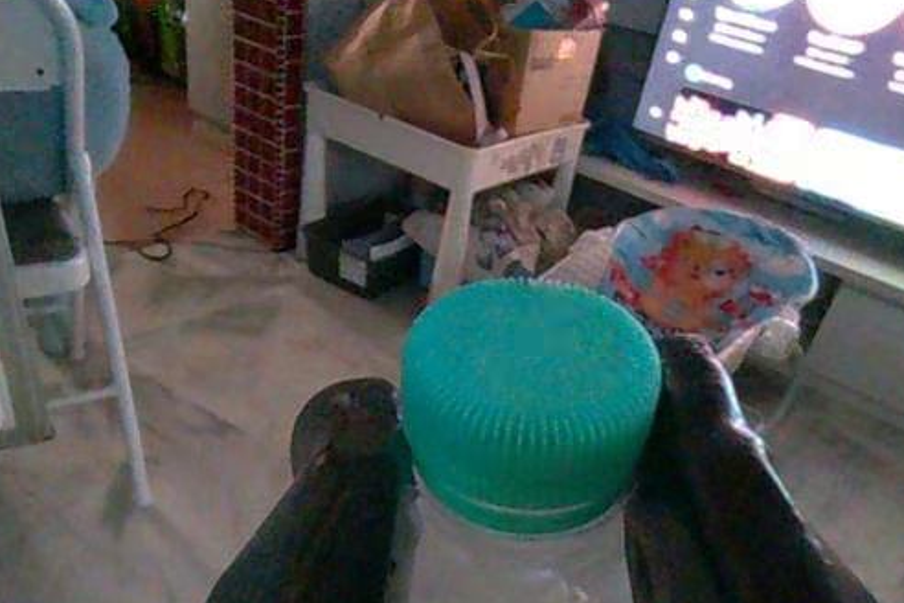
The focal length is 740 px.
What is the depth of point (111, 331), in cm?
96.4
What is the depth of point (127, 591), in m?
0.96
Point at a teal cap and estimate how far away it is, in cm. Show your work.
Pixel: (531, 377)
Edge pixels: (403, 395), (650, 420)
Size in pixels = sqrt((650 - 403)^2 + (420 - 395)^2) = 248 px
Real size ≈ 2.6 cm
Distance from the camera = focal length * real size / size in pixels = 740 * 2.6 / 248 = 7.8 cm
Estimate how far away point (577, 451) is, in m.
0.07
